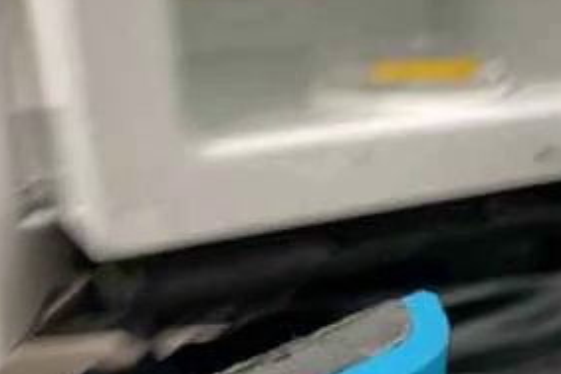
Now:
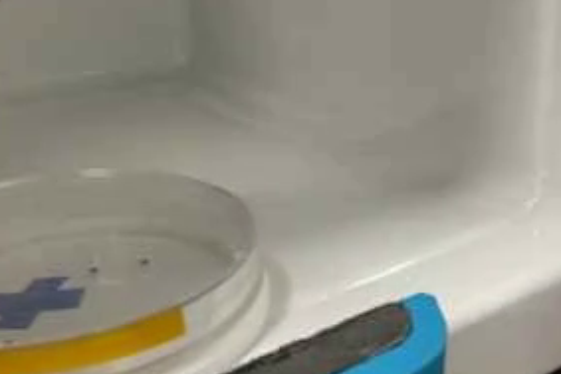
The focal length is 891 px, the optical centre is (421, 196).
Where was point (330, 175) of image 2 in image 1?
[528, 74]
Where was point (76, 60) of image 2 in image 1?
[360, 32]
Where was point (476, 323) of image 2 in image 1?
out of view
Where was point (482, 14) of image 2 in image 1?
out of view
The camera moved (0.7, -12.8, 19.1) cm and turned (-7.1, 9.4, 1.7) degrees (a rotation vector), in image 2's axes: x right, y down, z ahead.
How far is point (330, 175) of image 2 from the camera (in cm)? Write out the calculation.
In image 1: (528, 74)
Lens distortion: small
With the camera's turn undone = (528, 74) rotated by (7.1, -9.4, -1.7) degrees = (377, -41)
Parallax in y = -41 - 175 = -216 px
Pixels from centre = -41 - 196 = -237 px
Depth = (focal length × move down - pixels from centre × move ahead) / parallax = (891 × (-12.8) - (-237) × 19.1) / (-216) = (-11404.8 - (-4526.7)) / (-216) = -6878.1 / (-216) = 31.8 cm
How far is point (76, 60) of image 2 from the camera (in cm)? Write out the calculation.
In image 1: (360, 32)
Lens distortion: small
With the camera's turn undone = (360, 32) rotated by (7.1, -9.4, -1.7) degrees = (199, -87)
Parallax in y = -87 - 60 = -147 px
Pixels from centre = -87 - 196 = -283 px
Depth = (focal length × move down - pixels from centre × move ahead) / parallax = (891 × (-12.8) - (-283) × 19.1) / (-147) = (-11404.8 - (-5405.3)) / (-147) = -5999.5 / (-147) = 40.8 cm
